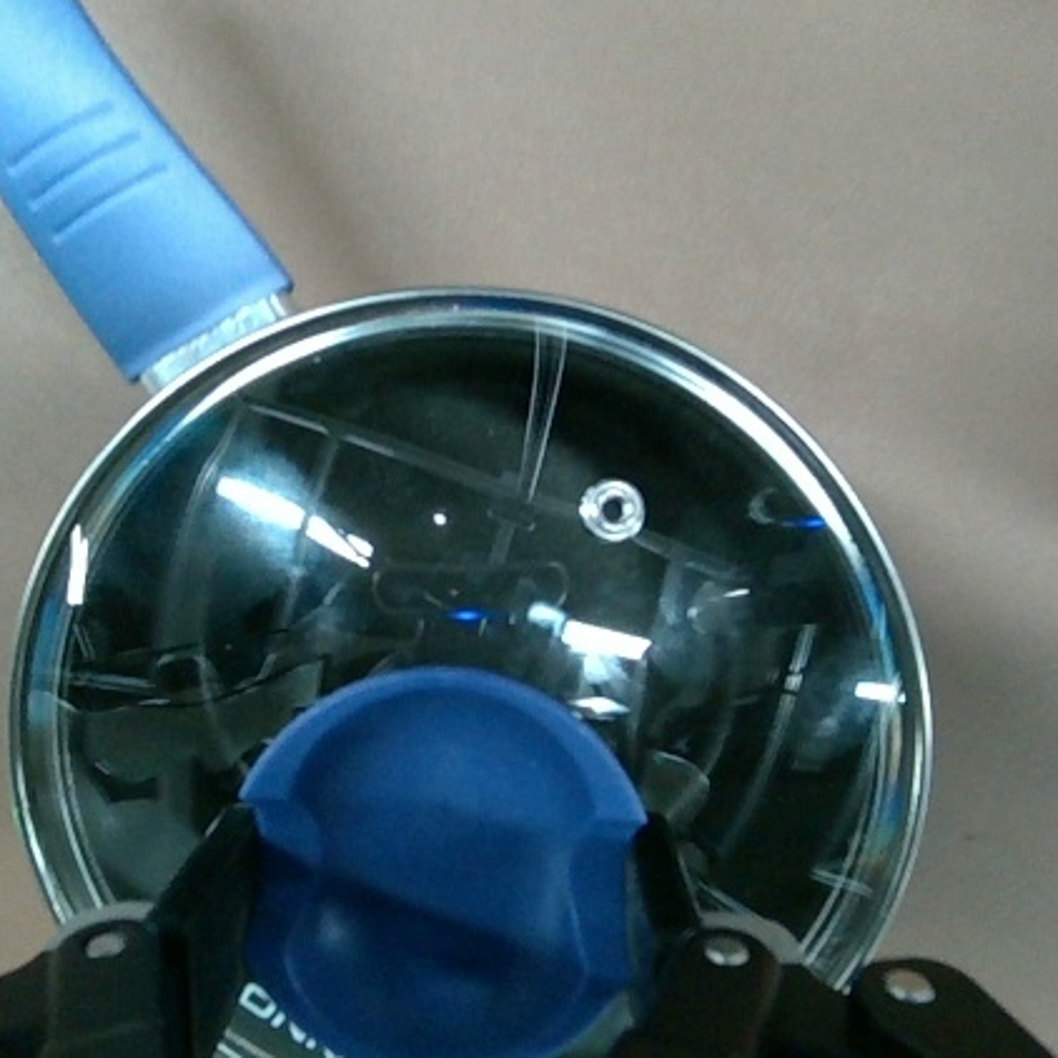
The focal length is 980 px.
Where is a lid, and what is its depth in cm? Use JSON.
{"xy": [522, 490], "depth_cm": 17.4}
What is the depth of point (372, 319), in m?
0.167
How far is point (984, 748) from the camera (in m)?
0.277
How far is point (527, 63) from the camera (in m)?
0.251
